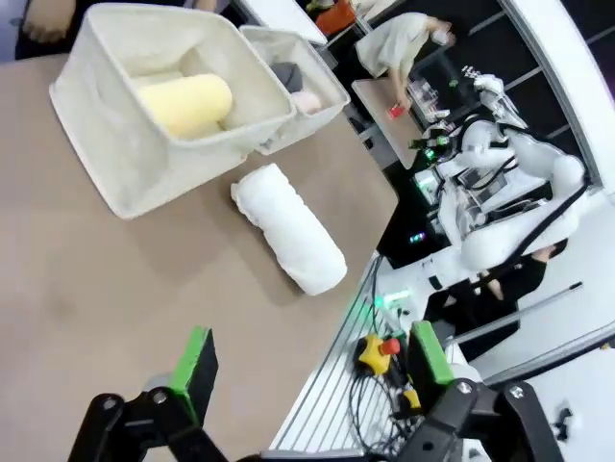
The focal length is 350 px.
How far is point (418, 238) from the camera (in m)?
2.781
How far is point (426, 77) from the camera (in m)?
3.843
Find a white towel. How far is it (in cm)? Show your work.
Pixel: (306, 250)
Opposite edges: (248, 174), (332, 287)
Size in pixels = sqrt((332 - 248)**2 + (287 - 174)**2) = 141 px
True size ~ 20.4 cm
Distance = focal length * true size / size in pixels = 350 * 20.4 / 141 = 50.6 cm
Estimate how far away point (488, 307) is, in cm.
241.7
